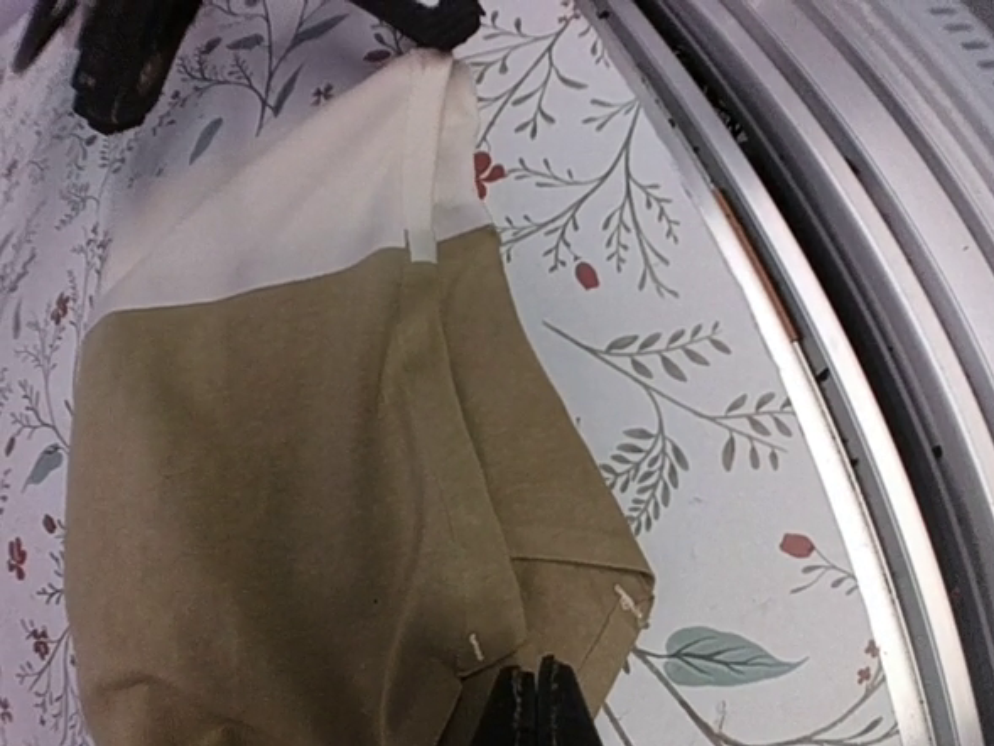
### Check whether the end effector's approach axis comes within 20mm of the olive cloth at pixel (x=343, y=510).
nope

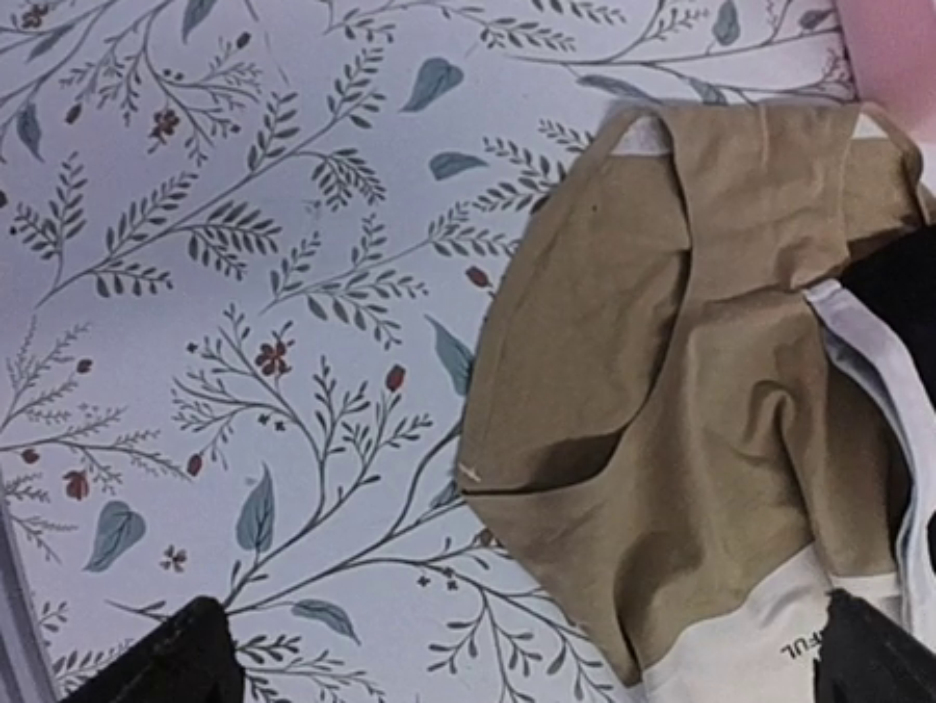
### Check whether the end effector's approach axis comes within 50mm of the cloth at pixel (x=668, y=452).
nope

